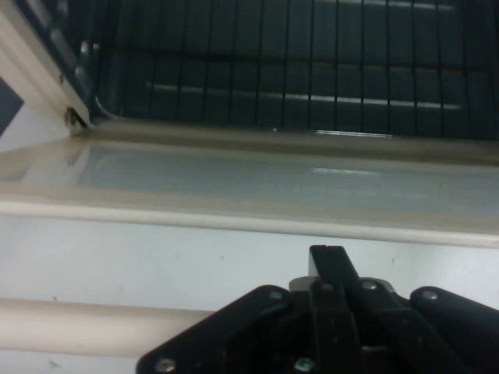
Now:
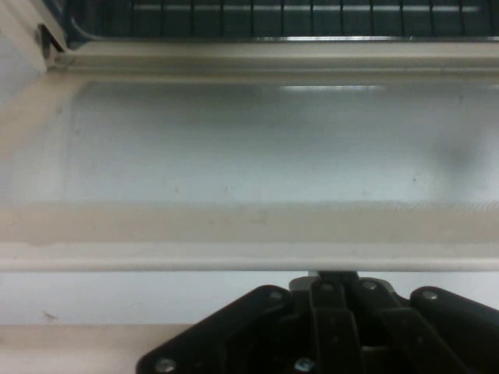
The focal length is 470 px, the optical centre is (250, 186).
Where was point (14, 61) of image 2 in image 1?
[41, 126]
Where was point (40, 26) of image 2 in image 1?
[70, 109]
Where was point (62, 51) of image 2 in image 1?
[86, 126]
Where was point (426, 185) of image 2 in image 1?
[403, 265]
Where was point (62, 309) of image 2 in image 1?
[66, 359]
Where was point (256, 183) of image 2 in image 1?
[251, 252]
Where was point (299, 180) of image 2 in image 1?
[289, 252]
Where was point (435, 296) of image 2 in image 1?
on the gripper
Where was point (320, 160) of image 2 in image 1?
[310, 235]
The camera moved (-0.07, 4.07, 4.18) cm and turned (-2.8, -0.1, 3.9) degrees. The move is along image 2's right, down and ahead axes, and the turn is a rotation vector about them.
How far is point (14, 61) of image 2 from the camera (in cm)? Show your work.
Same point in image 1: (41, 126)
Lens distortion: small
Without the rotation = (41, 126) rotated by (2.8, 0.1, -3.9) degrees = (36, 117)
Shift in y = 117 - 61 = 56 px
Pixels from centre = 117 - 186 = -69 px
Depth = (focal length · move down - pixels from centre · move ahead) / shift = (470 · 4.07 - (-69) · 4.18) / 56 = (1912.9 - (-288.42)) / 56 = 2201.32 / 56 = 39.3 cm
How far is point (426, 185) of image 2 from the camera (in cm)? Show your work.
Same point in image 1: (403, 265)
Lens distortion: small
Without the rotation = (403, 265) rotated by (2.8, 0.1, -3.9) degrees = (407, 231)
Shift in y = 231 - 185 = 46 px
Pixels from centre = 231 - 186 = 45 px
Depth = (focal length · move down - pixels from centre · move ahead) / shift = (470 · 4.07 - 45 · 4.18) / 46 = (1912.9 - 188.1) / 46 = 1724.8 / 46 = 37.5 cm
